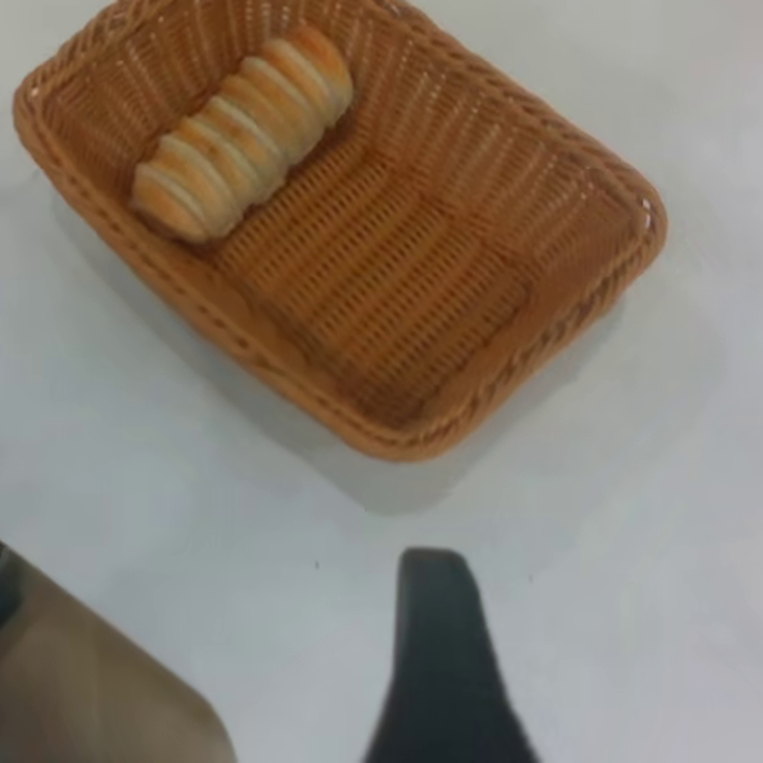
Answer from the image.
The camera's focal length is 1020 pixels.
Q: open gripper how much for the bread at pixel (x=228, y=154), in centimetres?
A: 6.2
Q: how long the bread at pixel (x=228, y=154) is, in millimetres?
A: 144
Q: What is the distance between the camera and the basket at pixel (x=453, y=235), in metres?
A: 0.576
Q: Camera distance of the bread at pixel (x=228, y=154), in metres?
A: 0.559
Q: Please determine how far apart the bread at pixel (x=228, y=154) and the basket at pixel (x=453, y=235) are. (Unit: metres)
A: 0.133
